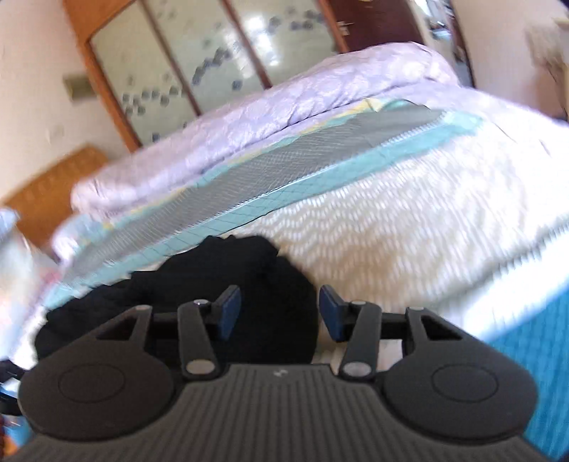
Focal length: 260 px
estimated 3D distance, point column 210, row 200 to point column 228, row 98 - 179 cm.
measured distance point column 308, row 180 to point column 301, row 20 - 197 cm.
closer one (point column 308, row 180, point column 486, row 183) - Point column 486, row 183.
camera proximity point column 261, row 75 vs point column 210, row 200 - Point column 210, row 200.
